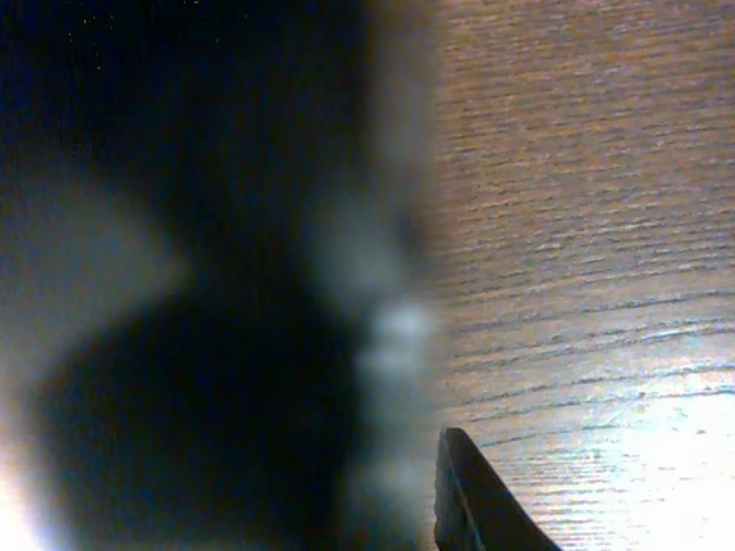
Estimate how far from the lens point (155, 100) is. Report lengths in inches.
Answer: The camera sees point (155, 100) at a depth of 4 in.
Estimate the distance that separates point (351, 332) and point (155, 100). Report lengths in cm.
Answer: Between point (351, 332) and point (155, 100), the distance is 6 cm.
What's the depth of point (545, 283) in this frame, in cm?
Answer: Seen from the camera, point (545, 283) lies at a depth of 10 cm.
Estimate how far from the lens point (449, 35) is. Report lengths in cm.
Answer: Looking through the camera, point (449, 35) is about 9 cm away.
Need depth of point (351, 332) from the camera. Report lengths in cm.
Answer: In camera coordinates, point (351, 332) has a depth of 11 cm.
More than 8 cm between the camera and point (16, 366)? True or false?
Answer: true
